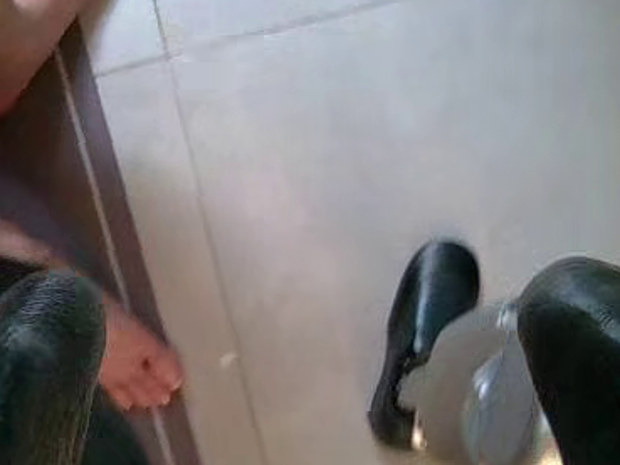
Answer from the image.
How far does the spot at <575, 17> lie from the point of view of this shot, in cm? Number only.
61.9
